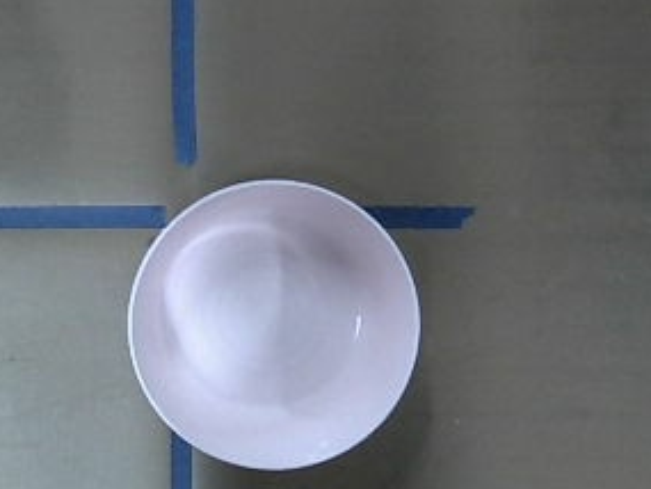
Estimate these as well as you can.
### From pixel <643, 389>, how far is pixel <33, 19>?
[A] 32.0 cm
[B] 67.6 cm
[A] 32.0 cm

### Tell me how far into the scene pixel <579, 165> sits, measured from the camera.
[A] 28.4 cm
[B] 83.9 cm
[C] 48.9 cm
[C] 48.9 cm

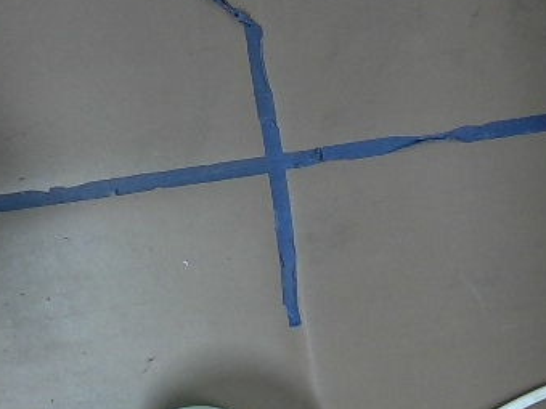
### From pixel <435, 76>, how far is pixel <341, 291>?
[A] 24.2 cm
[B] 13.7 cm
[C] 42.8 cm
[B] 13.7 cm

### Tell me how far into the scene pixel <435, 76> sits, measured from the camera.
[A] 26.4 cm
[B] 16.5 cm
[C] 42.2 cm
[C] 42.2 cm

